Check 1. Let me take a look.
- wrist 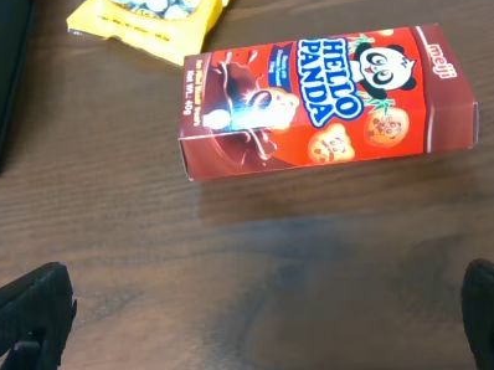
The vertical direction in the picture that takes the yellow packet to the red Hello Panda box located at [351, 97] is down.
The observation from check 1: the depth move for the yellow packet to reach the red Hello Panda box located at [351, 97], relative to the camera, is closer
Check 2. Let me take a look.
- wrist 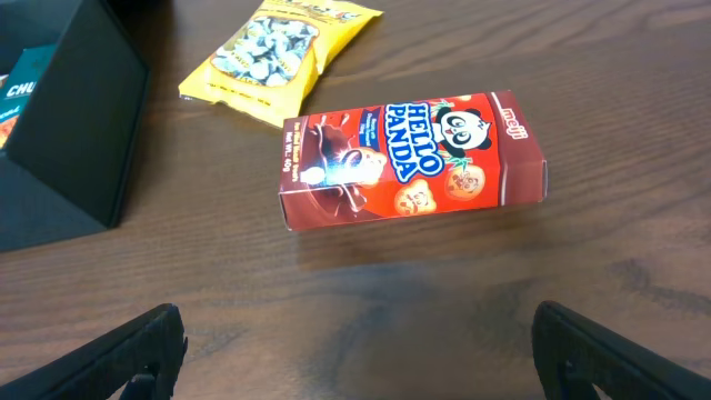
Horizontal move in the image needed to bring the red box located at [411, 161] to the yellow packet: left.
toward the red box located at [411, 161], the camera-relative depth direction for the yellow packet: closer
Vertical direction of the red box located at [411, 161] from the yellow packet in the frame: down
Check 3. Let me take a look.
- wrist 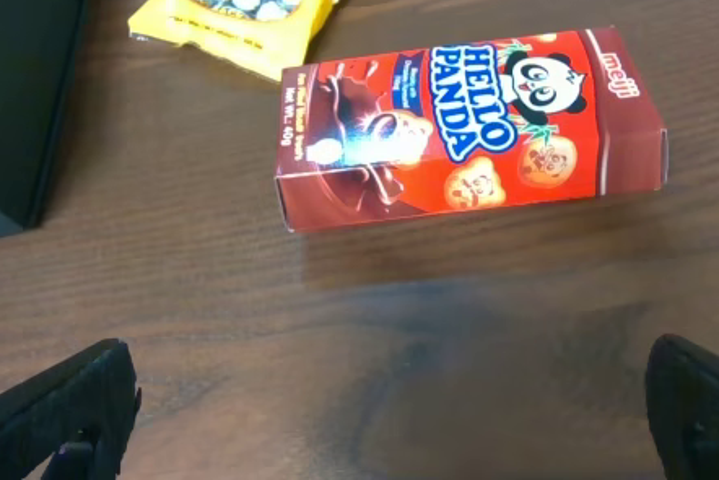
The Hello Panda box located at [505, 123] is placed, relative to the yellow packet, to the right in this shot.
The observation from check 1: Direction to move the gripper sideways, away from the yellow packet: right.
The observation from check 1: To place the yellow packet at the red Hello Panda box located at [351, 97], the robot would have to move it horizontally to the right in the image.
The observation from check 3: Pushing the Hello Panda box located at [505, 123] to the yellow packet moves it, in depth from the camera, farther
